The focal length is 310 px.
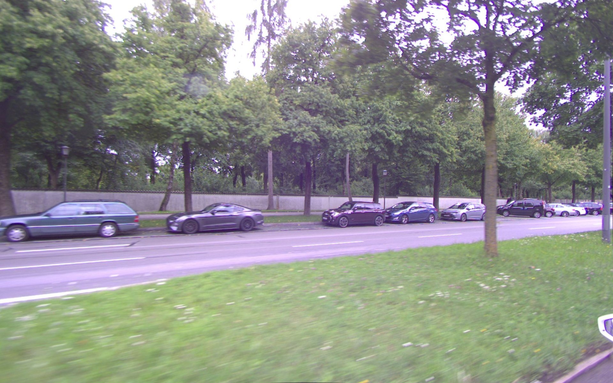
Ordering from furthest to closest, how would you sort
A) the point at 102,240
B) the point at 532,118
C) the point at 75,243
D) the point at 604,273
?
the point at 532,118
the point at 102,240
the point at 75,243
the point at 604,273

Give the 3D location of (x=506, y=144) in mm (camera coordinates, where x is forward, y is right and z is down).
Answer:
(29505, 18538, -4500)

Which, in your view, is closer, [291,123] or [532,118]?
[532,118]

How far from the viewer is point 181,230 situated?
14.7 meters

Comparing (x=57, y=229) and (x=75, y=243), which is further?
(x=57, y=229)

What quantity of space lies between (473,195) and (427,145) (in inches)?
1408

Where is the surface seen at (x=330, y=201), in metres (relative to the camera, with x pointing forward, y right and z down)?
(36.84, 2.59, 0.90)

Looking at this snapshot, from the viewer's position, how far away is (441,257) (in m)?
6.32

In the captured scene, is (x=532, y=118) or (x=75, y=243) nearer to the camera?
(x=75, y=243)

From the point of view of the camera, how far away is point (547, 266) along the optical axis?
17.8 feet

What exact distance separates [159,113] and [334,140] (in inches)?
372

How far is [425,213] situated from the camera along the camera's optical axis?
888 inches

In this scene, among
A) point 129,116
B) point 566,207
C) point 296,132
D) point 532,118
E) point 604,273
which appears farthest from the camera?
point 566,207

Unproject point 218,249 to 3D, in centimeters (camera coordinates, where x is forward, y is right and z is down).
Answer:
(905, -260, 154)

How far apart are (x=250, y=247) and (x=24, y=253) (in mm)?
5895

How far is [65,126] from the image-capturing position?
1647 centimetres

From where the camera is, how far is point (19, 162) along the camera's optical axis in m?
35.7

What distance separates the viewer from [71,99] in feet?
44.1

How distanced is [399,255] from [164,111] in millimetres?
11096

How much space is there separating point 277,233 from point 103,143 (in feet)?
82.5

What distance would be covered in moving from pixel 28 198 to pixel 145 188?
24.8 feet

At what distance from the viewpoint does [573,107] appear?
13.9 metres

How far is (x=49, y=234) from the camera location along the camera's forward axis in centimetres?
1268
